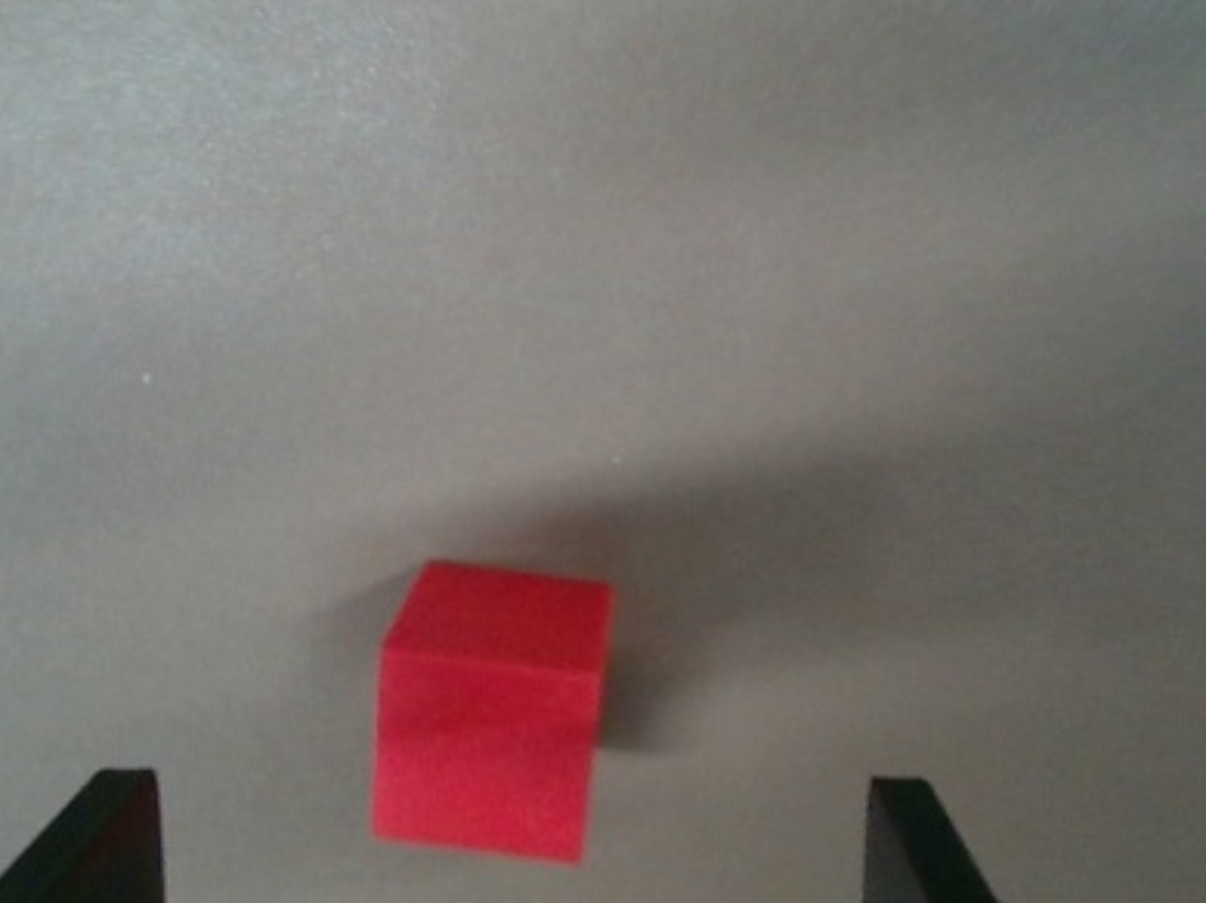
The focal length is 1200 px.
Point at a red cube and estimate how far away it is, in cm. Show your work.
Pixel: (496, 657)
Edge pixels: (470, 849), (506, 570)
Size in pixels = √((506 − 470)² + (849 − 570)²) = 281 px
True size ≈ 4.9 cm
Distance = focal length × true size ÷ size in pixels = 1200 × 4.9 ÷ 281 = 20.9 cm
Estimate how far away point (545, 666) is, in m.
0.19
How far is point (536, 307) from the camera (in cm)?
21.1
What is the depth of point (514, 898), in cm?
24.3
